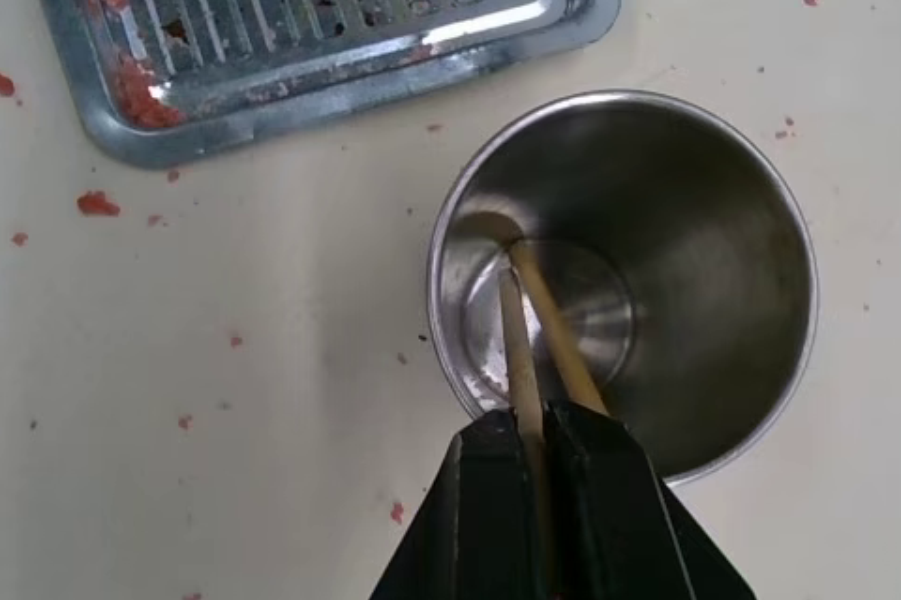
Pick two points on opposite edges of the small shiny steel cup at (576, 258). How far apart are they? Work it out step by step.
Physical span ≈ 7.5 cm
Edges: (440, 214), (811, 334)
Apparent span = sqrt((811 - 440)^2 + (334 - 214)^2) = 390 px
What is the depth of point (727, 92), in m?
0.23
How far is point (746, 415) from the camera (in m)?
0.15
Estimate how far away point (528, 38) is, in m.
0.21
